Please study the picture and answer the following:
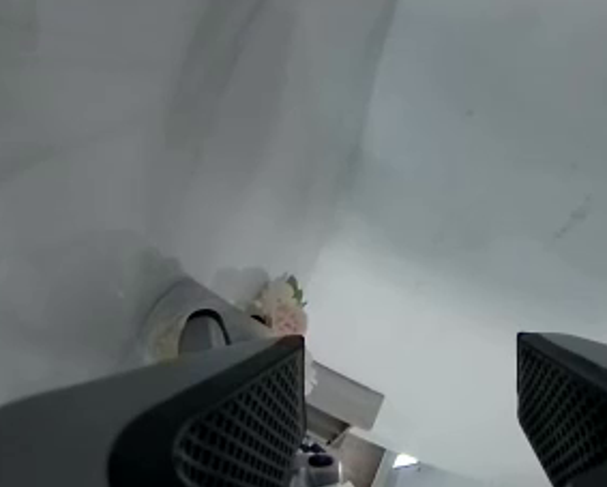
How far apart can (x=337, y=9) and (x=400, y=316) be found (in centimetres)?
58.5

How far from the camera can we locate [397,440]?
146.4cm

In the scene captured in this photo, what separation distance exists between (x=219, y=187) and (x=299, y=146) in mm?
92

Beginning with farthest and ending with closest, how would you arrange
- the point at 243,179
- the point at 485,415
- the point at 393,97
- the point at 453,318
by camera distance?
the point at 485,415 → the point at 453,318 → the point at 393,97 → the point at 243,179

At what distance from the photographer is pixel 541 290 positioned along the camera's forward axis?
413 mm

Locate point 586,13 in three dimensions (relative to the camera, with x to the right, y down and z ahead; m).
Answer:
(0.236, -0.203, 0.163)

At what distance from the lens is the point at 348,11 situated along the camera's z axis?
22.0cm

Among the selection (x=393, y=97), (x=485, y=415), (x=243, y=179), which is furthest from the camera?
(x=485, y=415)

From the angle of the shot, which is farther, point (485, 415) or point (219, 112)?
point (485, 415)

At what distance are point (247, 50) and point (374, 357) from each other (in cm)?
82.9

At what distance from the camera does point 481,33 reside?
0.237 metres

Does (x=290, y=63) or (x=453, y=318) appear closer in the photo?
(x=290, y=63)

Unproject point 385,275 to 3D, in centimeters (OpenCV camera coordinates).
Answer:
(14.5, 6.2, 58.9)

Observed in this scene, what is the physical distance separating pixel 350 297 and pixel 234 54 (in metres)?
0.593

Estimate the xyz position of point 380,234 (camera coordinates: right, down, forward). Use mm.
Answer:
(122, -12, 520)

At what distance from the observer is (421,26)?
268mm

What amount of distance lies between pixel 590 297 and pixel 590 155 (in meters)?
0.256

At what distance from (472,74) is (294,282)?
0.348 meters

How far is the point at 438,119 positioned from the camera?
328mm

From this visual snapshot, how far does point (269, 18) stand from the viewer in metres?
0.170

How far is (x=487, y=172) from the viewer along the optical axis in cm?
33.8

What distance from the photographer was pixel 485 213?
14.92 inches

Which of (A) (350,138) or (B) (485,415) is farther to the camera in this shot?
(B) (485,415)
